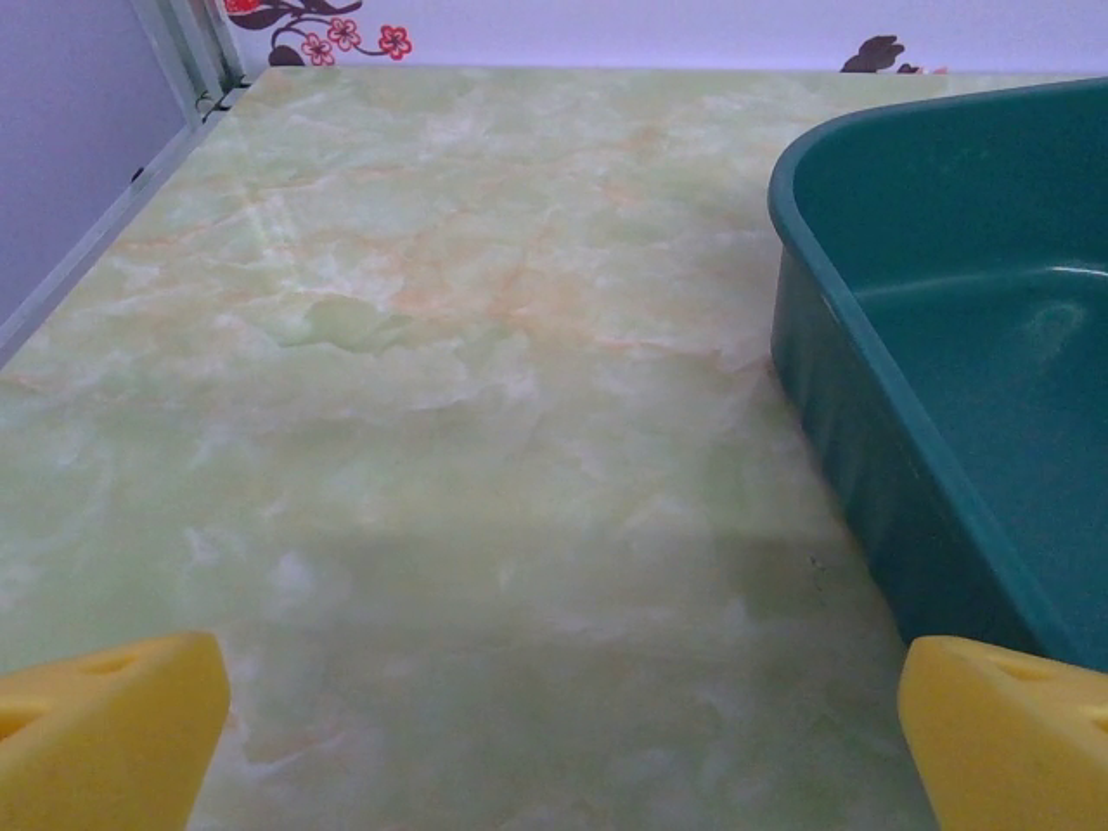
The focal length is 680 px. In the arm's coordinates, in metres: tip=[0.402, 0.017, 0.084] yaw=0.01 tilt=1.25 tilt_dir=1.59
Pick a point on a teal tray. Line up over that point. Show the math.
Teal tray: at (940, 319)
Going straight down, the gripper lands at: (570, 768)
Gap right in the image ≈ 0.124 m
Gap up in the image ≈ 0.136 m
Image right, in the arm's axes = (cos(yaw), sin(yaw)) = (cos(0.01), sin(0.01)) = (1.000, 0.010)
Image up, in the arm's axes = (-sin(yaw), cos(yaw)) = (-0.010, 1.000)
Move = gap right × image right + gap up × image up = 0.124 × (1.000, 0.010) + 0.136 × (-0.010, 1.000) = (0.123, 0.137) m
Goal = tip + move = (0.402, 0.017) + (0.123, 0.137) = (0.525, 0.154) m
Length of the move = √(0.123² + 0.137²) = 0.184 m
Lined up before moving (within 0.02 m)? 0.184 ≥ 0.02, so no
